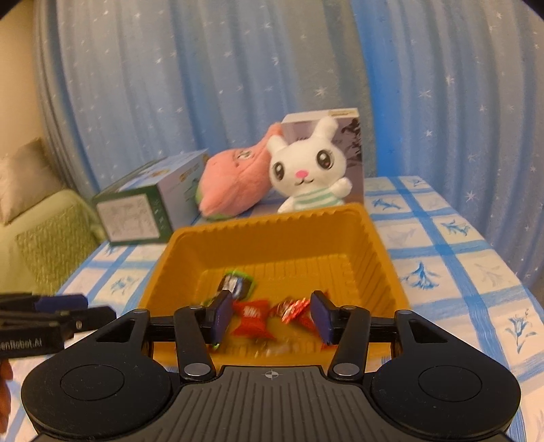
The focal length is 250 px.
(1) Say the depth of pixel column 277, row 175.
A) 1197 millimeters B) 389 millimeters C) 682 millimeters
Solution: B)
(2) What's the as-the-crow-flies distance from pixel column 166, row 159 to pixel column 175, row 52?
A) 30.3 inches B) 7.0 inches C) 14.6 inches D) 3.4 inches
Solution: C)
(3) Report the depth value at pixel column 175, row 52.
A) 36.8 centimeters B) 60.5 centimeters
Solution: B)
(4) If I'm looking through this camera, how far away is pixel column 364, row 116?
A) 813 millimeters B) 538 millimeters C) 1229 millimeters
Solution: B)
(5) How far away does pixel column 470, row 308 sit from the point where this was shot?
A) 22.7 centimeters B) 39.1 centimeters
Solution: A)
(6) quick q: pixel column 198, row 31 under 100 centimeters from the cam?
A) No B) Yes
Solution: B)
